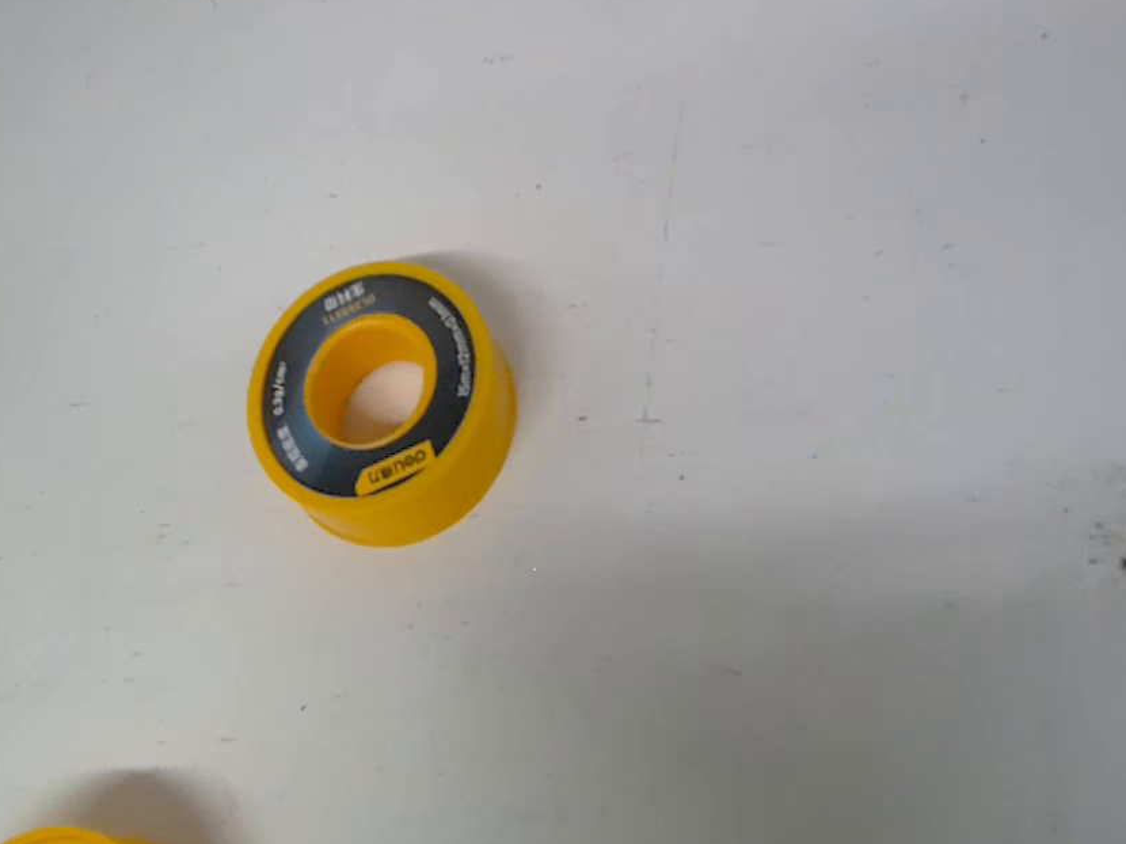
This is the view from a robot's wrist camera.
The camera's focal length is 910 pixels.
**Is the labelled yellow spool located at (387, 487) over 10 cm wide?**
No

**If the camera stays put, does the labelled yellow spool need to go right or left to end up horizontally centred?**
Right

